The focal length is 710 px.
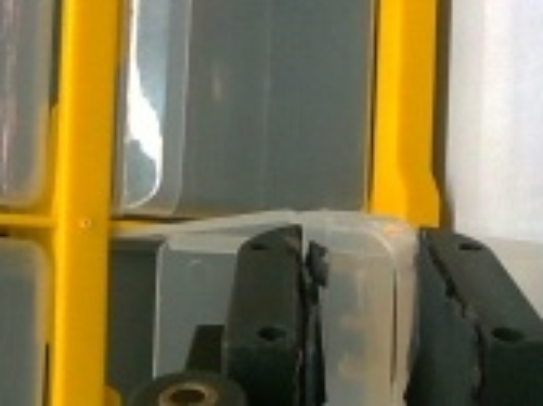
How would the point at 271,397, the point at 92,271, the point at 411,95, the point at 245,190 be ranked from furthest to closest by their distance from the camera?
the point at 411,95
the point at 245,190
the point at 92,271
the point at 271,397

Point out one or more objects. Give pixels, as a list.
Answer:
- clear drawer (359,365)

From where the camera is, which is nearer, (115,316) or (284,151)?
(115,316)

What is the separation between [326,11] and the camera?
0.696 ft

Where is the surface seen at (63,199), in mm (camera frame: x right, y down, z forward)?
(-48, 0, 165)

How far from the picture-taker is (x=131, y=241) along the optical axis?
0.566ft

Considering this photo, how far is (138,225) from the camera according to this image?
0.570 ft

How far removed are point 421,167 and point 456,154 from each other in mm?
15

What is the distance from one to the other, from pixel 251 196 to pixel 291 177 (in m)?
0.01

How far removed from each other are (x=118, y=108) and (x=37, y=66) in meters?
0.02

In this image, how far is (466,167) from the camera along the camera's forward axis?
214 mm

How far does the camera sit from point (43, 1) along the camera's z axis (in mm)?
171

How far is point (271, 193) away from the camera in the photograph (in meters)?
0.20

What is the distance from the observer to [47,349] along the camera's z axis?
0.17m

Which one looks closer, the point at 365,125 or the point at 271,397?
the point at 271,397

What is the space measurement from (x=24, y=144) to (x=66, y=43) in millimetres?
25

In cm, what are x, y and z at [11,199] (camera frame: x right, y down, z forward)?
(-6.0, 0.0, 16.5)

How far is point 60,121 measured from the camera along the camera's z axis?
17.0 centimetres
